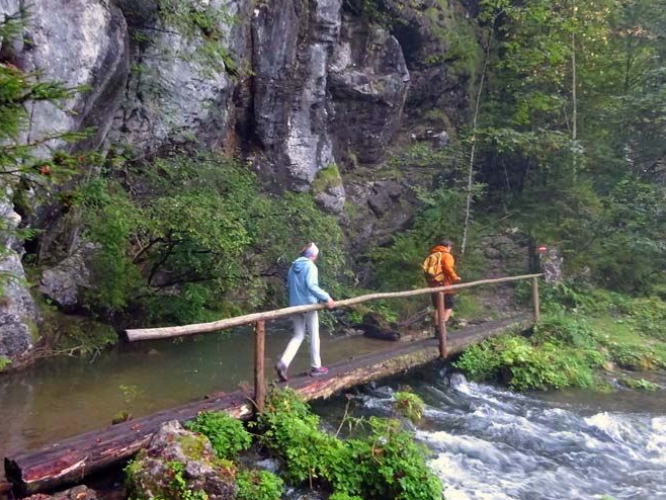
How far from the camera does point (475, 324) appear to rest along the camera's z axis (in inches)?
534

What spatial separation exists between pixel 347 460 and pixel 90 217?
6540 mm

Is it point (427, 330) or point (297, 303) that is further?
point (427, 330)

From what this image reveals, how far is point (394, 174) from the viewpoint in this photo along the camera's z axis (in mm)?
18832

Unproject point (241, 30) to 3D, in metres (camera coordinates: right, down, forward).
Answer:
(-2.55, -6.10, 13.60)

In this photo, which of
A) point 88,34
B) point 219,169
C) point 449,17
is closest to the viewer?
point 88,34

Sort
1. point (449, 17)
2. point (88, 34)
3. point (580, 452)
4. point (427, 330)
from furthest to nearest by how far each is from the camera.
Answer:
point (449, 17)
point (427, 330)
point (88, 34)
point (580, 452)

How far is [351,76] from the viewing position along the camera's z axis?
57.3 ft

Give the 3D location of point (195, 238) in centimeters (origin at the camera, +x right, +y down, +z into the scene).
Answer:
(-257, -22, 916)

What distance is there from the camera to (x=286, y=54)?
15.0 meters

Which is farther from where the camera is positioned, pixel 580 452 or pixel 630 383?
pixel 630 383

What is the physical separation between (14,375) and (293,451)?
5245 mm

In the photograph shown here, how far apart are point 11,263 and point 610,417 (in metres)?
9.64

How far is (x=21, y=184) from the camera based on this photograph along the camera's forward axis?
149 inches

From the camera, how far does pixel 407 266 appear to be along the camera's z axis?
13.7m

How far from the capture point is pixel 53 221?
9.62m

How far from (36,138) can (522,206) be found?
49.9 feet

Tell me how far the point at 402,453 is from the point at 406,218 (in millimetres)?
13748

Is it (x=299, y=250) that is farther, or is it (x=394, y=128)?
(x=394, y=128)

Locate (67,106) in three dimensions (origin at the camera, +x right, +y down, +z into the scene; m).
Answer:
(-4.50, -2.43, 8.24)

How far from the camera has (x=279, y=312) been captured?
19.8ft

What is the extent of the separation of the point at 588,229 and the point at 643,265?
1.86m

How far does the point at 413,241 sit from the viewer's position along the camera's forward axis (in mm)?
14205
